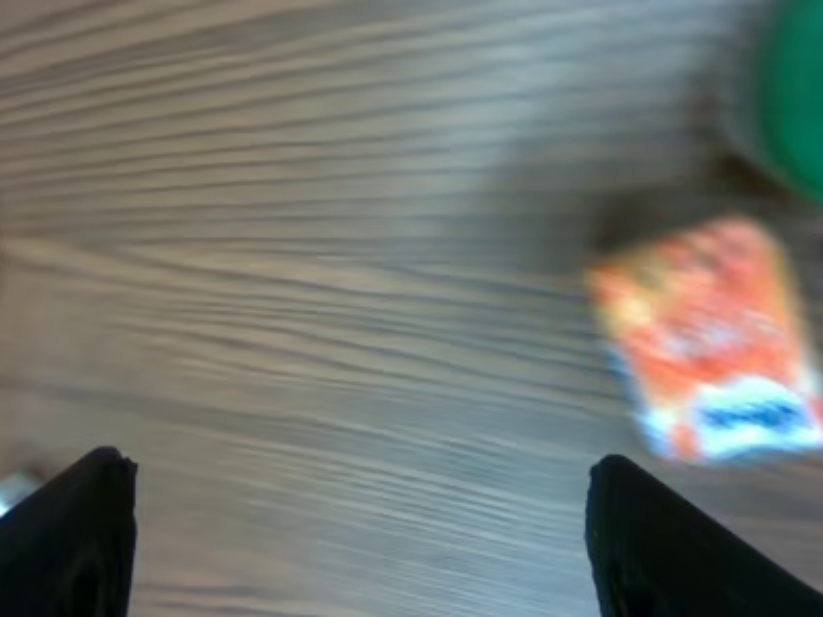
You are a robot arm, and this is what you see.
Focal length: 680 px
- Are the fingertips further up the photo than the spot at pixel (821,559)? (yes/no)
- Yes.
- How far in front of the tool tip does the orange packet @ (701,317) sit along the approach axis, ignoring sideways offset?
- 10.6 centimeters ahead.
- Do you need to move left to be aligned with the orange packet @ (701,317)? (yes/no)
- no
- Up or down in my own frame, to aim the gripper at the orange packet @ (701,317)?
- It's down in the gripper's frame.
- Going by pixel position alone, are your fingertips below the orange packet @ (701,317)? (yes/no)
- Yes.
